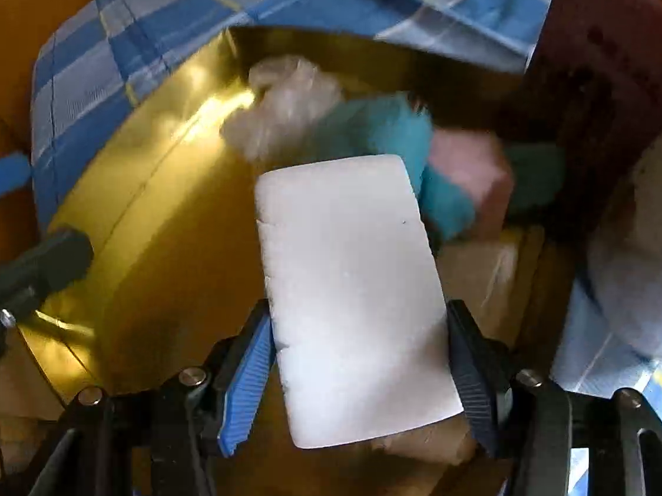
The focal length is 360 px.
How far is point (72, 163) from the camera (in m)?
0.265
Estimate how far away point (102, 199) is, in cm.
20.8
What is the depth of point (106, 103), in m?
0.305
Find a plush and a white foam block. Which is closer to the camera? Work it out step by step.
Plush: pixel (386, 135), depth ≈ 16.2 cm
White foam block: pixel (350, 293), depth ≈ 11.1 cm
Depths: 11.1 < 16.2
Closer: white foam block
